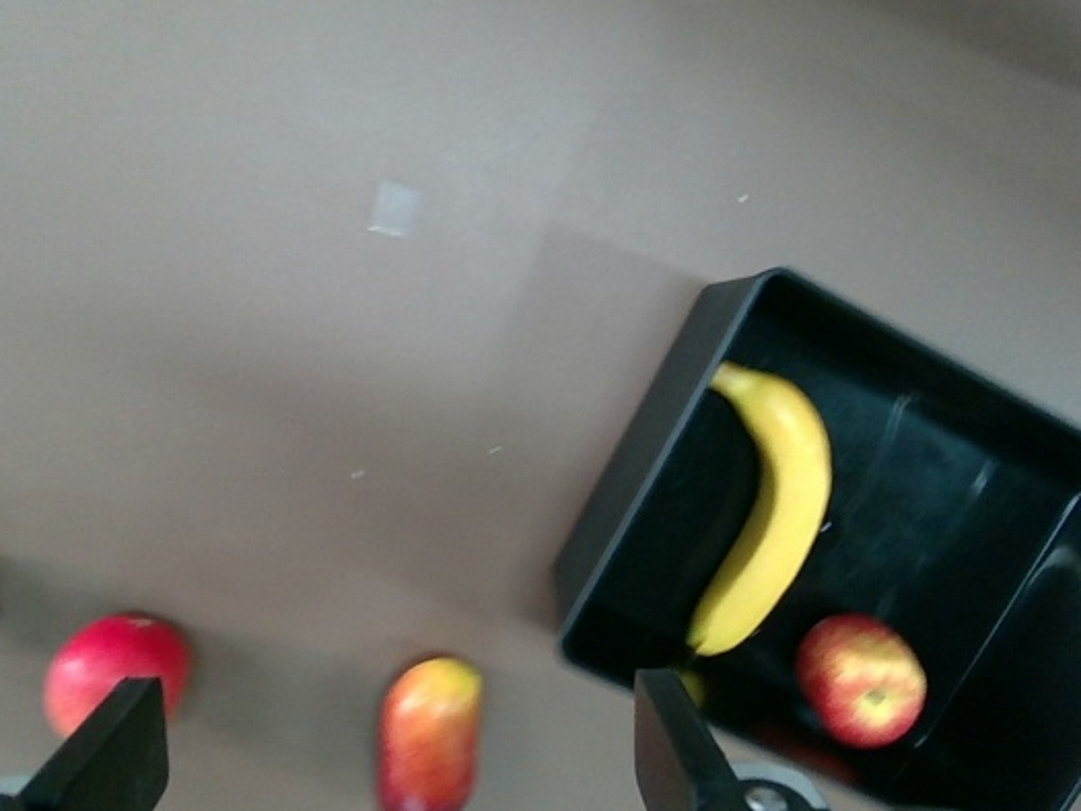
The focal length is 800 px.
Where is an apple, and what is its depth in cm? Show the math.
Location: (857, 670)
Endpoints: (816, 709), (908, 647)
Size in pixels = √((908 - 816)² + (709 - 647)²) = 111 px
True size ≈ 6.9 cm
Distance from the camera = focal length · true size / size in pixels = 800 · 6.9 / 111 = 49.7 cm
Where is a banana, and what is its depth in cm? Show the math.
Location: (781, 530)
Endpoints: (752, 633), (776, 376)
Size in pixels = √((776 - 752)² + (633 - 376)²) = 258 px
True size ≈ 16.3 cm
Distance from the camera = focal length · true size / size in pixels = 800 · 16.3 / 258 = 50.5 cm
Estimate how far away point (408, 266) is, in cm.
49.1
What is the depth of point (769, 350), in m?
0.511
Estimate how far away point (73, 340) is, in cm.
48.9
